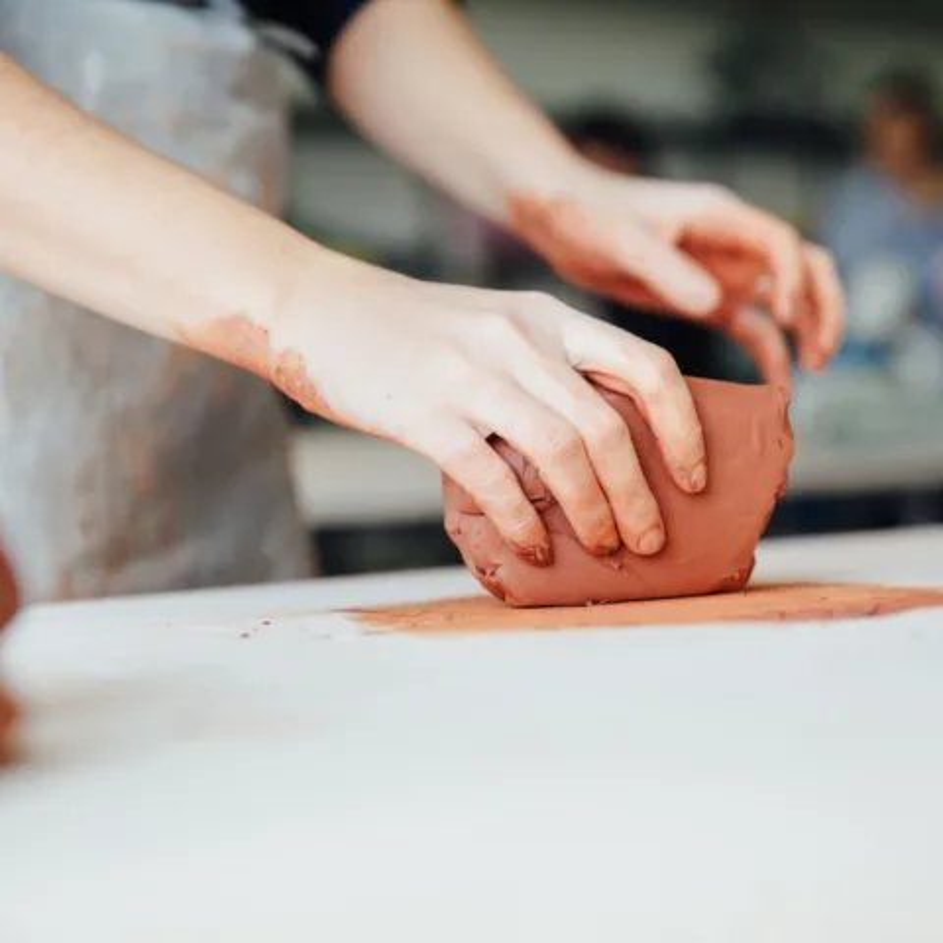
(1) Camera-to-lump of clay at (688, 517) range?
Solution: 31.3 inches.
